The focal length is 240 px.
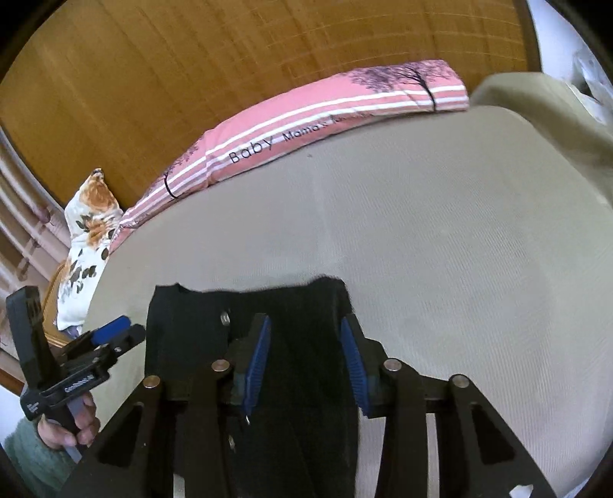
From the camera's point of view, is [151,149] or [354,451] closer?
[354,451]

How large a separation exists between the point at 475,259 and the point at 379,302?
3.93 inches

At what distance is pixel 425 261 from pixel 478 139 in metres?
0.26

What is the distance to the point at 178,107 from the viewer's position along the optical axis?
18.54 inches

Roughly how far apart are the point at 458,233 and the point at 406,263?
6.5cm

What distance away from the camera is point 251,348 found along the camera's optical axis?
88mm

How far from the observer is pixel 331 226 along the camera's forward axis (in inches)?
10.67

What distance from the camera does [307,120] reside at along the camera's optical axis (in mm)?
360

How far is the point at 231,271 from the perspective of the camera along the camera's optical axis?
0.961 feet

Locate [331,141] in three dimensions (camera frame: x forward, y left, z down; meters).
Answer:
(0.390, -0.048, -0.211)

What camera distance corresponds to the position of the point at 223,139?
405 millimetres

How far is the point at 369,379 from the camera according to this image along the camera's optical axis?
70 mm

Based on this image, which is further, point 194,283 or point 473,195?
point 194,283

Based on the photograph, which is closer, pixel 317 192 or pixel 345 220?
pixel 345 220

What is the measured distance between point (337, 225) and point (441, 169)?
0.528 ft

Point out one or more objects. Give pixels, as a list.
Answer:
- floral pillow [88, 230]
- beige blanket [556, 115]
- pants [299, 383]

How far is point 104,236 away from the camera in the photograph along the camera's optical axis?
646 mm

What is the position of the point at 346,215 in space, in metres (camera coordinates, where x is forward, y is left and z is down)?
(0.272, -0.048, -0.051)
